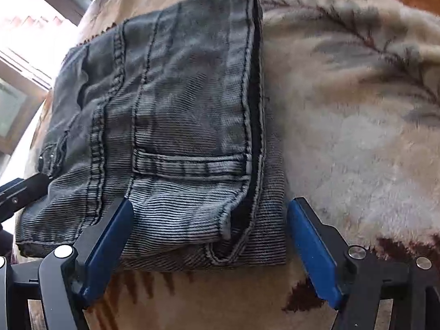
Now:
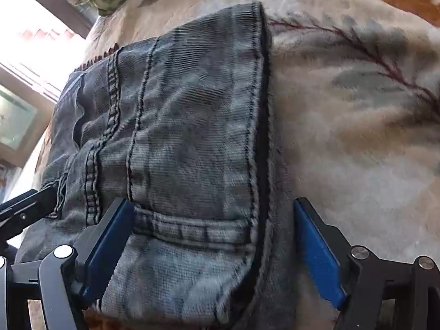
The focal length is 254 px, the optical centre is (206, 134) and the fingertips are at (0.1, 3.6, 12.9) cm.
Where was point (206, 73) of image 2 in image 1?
[205, 38]
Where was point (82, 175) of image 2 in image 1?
[87, 129]
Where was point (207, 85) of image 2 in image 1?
[206, 47]
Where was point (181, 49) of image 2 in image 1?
[184, 19]
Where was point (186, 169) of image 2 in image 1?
[188, 113]
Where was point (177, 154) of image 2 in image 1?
[180, 101]
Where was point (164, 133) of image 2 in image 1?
[170, 84]
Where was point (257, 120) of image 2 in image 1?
[249, 73]
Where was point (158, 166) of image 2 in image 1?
[164, 112]
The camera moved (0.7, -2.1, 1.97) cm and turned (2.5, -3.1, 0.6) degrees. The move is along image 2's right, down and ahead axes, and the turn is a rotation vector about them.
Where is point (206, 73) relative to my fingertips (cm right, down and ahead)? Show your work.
Match in image 1: (205, 38)
Lens distortion: too large to triangulate
Depth by eye ≈ 13.0 cm
Right of the camera = (x − centre x) × depth ÷ focal length = (206 − 206) × 13.0 ÷ 254 = 0.0 cm
Down from the camera = (y − centre y) × depth ÷ focal length = (73 − 134) × 13.0 ÷ 254 = -3.1 cm
From the fingertips = (right, down, depth) − fingertips = (0.0, -3.1, 13.0) − (0.1, 3.6, 12.9) = (-0.1, -6.7, 0.1) cm
Would closing now pinch that exact spot? no
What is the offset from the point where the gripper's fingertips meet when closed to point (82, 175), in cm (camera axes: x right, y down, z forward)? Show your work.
Match in image 1: (87, 129)
Lens distortion: too large to triangulate
Depth by eye ≈ 14.0 cm
Right of the camera ≈ -7.6 cm
Down from the camera ≈ 2.5 cm
From the fingertips = (right, down, depth) − fingertips = (-7.6, 2.5, 14.0) − (0.1, 3.6, 12.9) = (-7.7, -1.1, 1.1) cm
Would closing now pinch that exact spot? no
